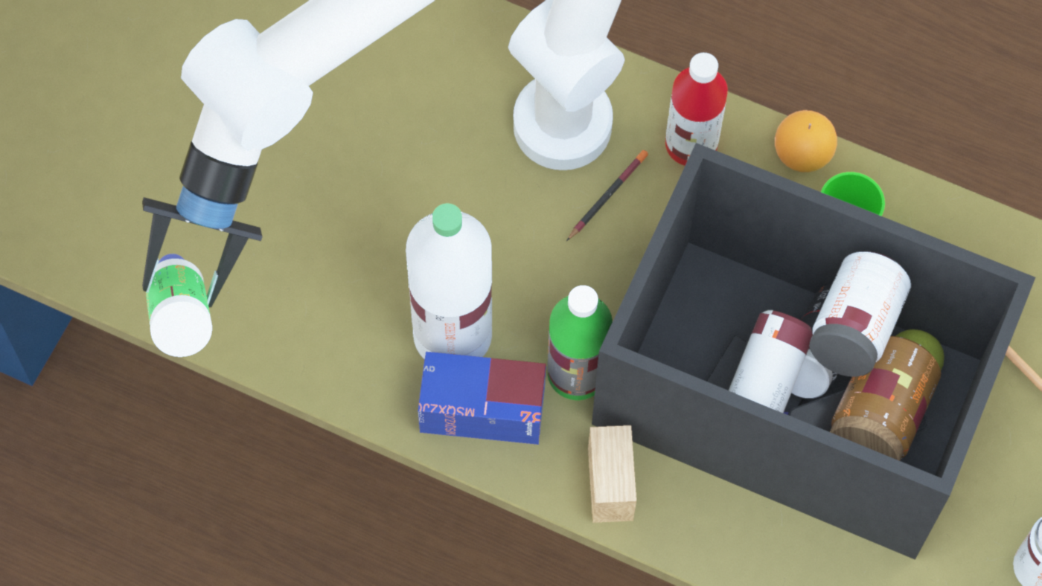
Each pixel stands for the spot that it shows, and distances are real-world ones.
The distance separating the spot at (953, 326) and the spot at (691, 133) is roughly 0.4 m.
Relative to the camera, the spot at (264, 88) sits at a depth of 2.3 m.
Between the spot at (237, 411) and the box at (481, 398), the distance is 1.1 m.
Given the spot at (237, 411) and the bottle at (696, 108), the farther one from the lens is the spot at (237, 411).
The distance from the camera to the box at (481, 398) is 2.6 m.
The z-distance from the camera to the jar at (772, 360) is 2.5 m.
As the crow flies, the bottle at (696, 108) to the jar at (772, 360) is 0.3 m.
